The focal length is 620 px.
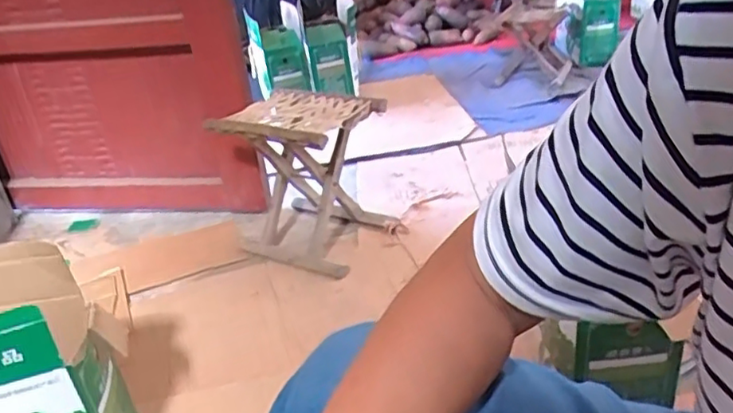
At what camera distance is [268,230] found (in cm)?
154.8

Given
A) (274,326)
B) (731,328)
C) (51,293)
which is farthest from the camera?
(274,326)

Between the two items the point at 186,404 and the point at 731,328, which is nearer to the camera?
the point at 731,328

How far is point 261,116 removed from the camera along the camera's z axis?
139.0cm

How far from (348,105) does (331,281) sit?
0.386 metres

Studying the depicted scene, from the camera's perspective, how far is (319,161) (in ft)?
4.517

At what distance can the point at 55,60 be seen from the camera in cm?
159.6

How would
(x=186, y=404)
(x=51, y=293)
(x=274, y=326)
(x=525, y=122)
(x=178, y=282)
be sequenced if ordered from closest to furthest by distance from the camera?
1. (x=51, y=293)
2. (x=186, y=404)
3. (x=274, y=326)
4. (x=178, y=282)
5. (x=525, y=122)

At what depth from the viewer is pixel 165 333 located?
3.863ft

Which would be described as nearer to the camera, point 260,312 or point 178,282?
point 260,312

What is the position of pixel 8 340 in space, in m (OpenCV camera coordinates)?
(-0.407, 0.153, 0.704)

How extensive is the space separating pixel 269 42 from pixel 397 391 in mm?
2084

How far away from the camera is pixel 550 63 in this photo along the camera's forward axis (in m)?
2.455

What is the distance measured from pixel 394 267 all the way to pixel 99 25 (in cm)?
88.8

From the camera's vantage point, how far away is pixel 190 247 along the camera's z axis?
4.912ft

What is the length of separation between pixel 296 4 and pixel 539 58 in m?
1.053

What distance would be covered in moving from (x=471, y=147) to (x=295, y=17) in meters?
1.160

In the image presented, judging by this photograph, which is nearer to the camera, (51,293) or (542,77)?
(51,293)

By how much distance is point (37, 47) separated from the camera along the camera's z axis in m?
1.620

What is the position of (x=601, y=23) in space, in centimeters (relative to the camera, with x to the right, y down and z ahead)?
(91.4, -71.2, 241.5)

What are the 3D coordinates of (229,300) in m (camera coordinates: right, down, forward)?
(-0.283, 0.195, 1.278)

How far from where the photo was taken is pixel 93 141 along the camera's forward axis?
1665 mm

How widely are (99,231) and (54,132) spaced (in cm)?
29.0
